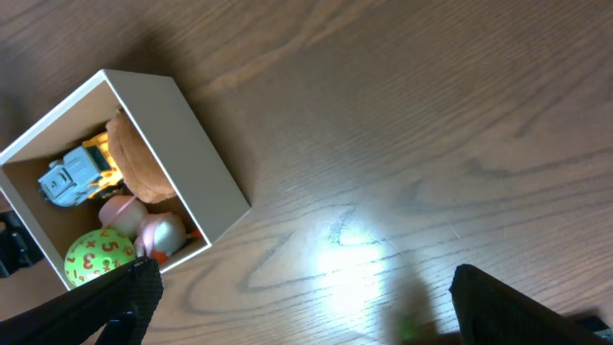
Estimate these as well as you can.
distance between point 589,170 and point 529,303 (inches) = 12.9
closest between point 369,238 and point 170,273 = point 369,238
less depth (point 562,265 vs point 529,303) = point 529,303
point 356,130 depth (from camera) (inches) = 13.4
point 275,177 camera range (inches) = 14.5
spatial distance point 275,177 to point 562,265 (inches) = 12.7
depth at point 589,170 (inches) = 11.9
point 369,238 / point 170,273 distance (inches) = 10.9
